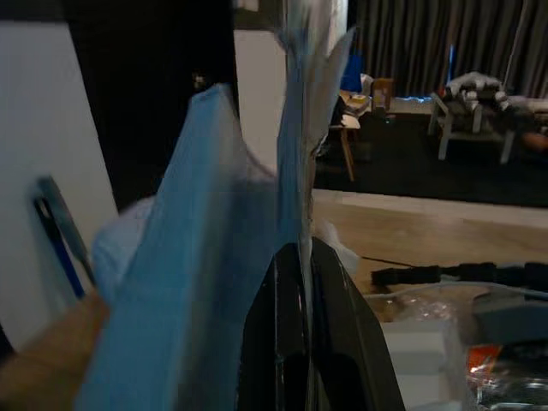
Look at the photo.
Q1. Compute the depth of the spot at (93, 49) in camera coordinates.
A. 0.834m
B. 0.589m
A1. A.

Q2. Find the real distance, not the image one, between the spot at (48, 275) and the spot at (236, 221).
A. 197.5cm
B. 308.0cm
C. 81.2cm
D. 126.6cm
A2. C.

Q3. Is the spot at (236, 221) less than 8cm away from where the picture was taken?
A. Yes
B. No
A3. B.

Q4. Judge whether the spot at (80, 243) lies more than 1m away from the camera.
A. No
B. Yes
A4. A.

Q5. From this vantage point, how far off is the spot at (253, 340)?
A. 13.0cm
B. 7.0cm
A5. B.

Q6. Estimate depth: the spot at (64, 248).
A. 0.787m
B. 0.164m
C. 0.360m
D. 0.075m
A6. A.

